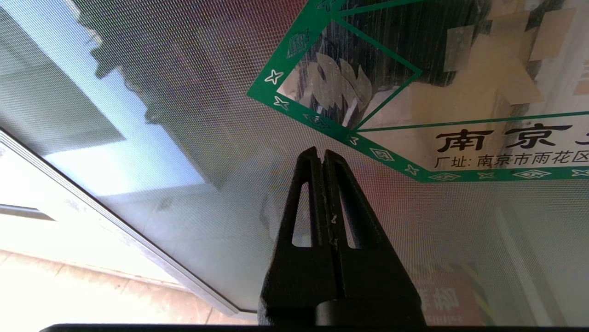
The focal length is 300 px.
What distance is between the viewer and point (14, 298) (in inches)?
70.63

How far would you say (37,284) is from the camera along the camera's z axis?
182.6 centimetres

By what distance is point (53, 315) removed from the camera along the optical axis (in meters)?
1.64

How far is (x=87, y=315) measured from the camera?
1.57 metres

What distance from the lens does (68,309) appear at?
1.64 meters

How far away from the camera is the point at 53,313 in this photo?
1.65 metres

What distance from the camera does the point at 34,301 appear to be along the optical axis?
173.9 centimetres

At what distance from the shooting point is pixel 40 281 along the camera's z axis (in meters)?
1.84

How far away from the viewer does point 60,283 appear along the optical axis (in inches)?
70.22
